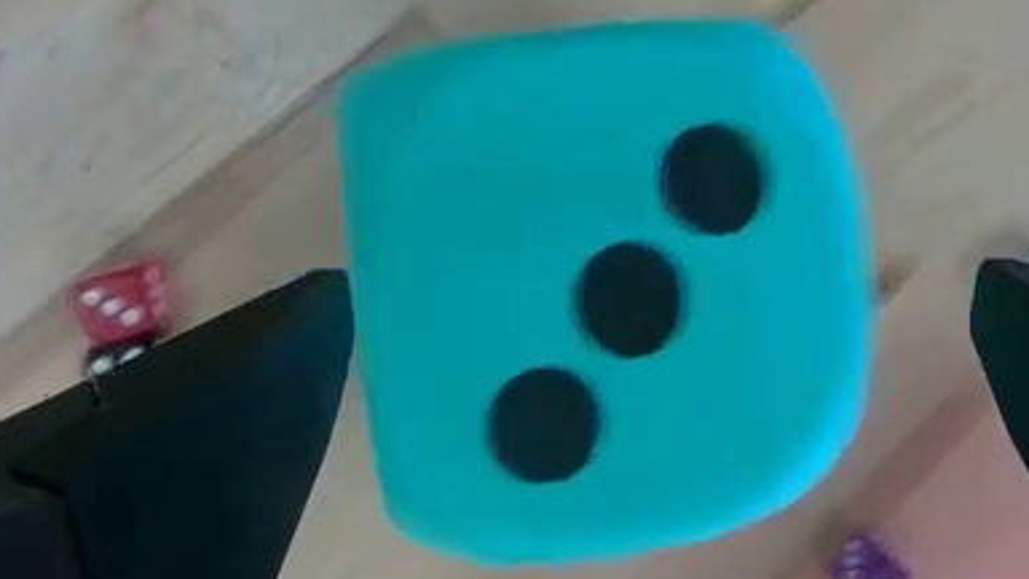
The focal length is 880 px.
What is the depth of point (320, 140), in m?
0.193
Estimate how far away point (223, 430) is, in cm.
7.7
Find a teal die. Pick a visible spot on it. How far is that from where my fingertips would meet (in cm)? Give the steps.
Where the fingertips would meet: at (688, 318), depth ≈ 10.9 cm
Teal die: at (601, 194), depth ≈ 12.6 cm
Ahead = object depth - fingertip depth = 12.6 - 10.9 = 1.7 cm
Right of the fingertips ≈ -1.1 cm
Down from the fingertips ≈ -1.5 cm
Straight-line distance = sqrt(ahead^2 + right^2 + down^2) = sqrt(1.7^2 + (-1.1)^2 + (-1.5)^2) = 2.5 cm
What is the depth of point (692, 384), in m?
0.129
